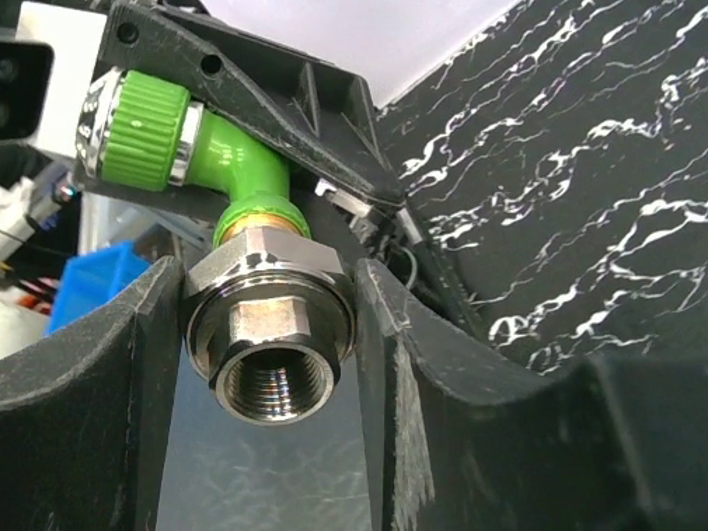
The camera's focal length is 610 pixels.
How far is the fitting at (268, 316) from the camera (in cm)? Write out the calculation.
Real size ~ 4.4 cm
Endpoints: (268, 227), (268, 425)
Apparent size = 425 - 227 = 198 px
Distance from the camera = focal length * real size / apparent size = 610 * 4.4 / 198 = 13.6 cm
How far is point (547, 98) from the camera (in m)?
0.67
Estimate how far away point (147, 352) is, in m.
0.11
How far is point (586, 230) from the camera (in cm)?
56.1
